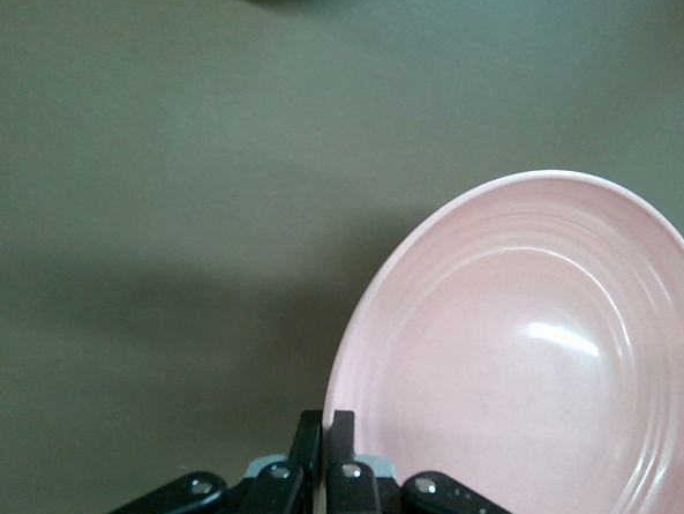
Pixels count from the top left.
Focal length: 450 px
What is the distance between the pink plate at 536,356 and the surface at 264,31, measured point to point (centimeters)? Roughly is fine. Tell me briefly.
Close to 20 centimetres.
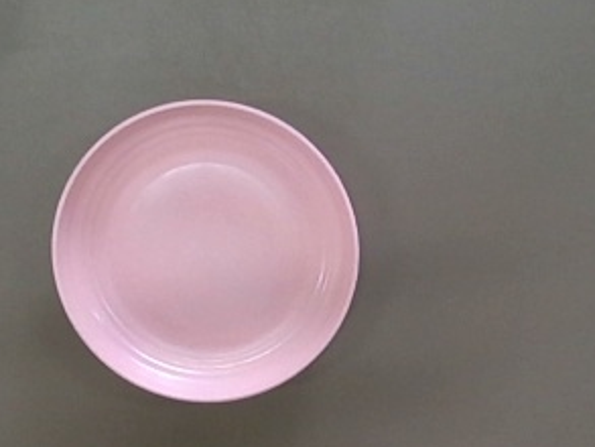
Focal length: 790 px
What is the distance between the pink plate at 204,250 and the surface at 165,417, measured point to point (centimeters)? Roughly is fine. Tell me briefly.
Close to 12 centimetres.
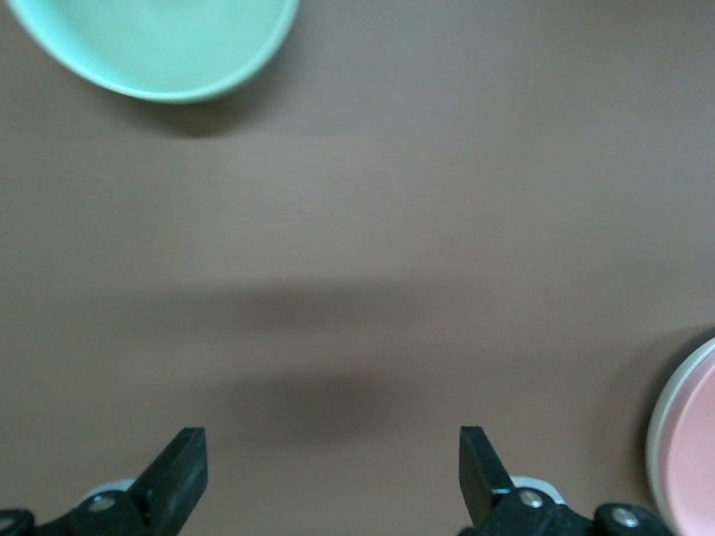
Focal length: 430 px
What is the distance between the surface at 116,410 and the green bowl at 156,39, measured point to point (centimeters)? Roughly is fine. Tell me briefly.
Close to 23 centimetres.
